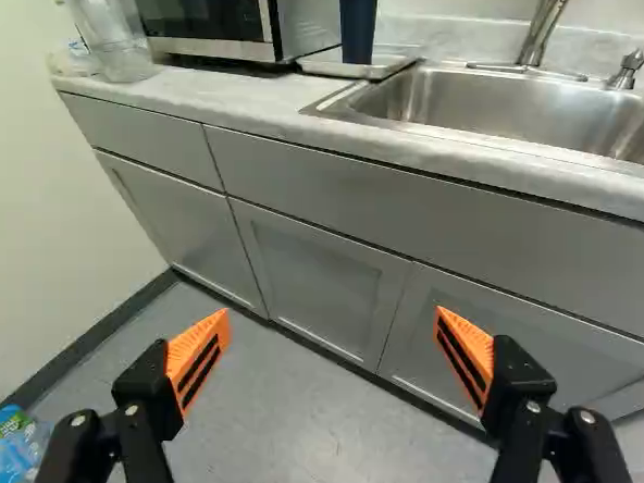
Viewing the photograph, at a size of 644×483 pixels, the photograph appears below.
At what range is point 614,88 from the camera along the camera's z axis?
521 millimetres

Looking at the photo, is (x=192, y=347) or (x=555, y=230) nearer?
(x=192, y=347)

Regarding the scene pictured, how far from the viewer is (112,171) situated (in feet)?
2.915

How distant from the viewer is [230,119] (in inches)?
19.05

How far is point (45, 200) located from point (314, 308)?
2.913ft

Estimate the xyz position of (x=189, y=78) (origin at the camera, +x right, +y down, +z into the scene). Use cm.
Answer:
(-31.3, -38.4, 64.3)

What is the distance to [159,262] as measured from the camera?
1182 mm

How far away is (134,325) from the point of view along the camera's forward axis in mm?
1065

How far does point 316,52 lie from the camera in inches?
26.96

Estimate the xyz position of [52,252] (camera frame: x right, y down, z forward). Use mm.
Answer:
(-884, 38, 861)

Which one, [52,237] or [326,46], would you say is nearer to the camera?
[326,46]

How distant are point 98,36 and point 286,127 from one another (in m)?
0.575

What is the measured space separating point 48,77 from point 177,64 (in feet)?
1.156

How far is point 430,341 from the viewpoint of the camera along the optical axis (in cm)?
59.3

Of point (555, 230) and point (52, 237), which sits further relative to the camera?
point (52, 237)

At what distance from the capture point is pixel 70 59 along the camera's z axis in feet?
2.485

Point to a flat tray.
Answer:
(399,66)

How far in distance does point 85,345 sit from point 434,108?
1.457m
